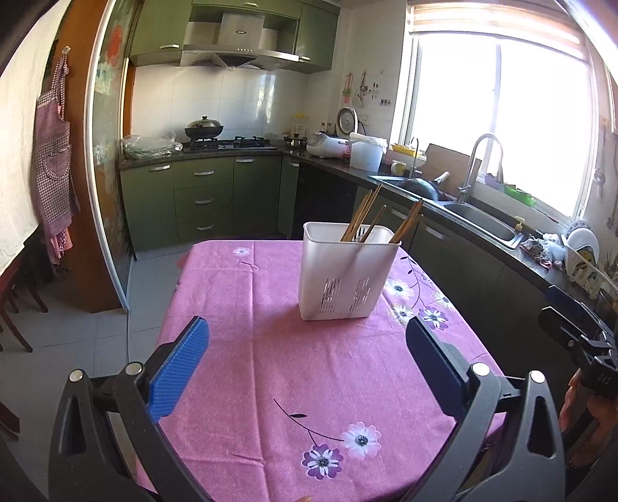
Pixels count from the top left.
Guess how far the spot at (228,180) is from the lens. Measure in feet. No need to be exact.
6 feet.
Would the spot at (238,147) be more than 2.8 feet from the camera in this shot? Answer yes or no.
yes
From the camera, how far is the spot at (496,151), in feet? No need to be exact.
Maybe 3 feet.
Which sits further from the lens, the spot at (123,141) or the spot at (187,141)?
Probably the spot at (187,141).
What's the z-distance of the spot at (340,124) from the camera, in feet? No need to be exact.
Roughly 5 feet from the viewpoint.
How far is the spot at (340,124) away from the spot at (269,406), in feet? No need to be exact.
Estimated: 6 feet.
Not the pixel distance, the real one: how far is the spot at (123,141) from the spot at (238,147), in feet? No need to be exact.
Around 3 feet, point to point.
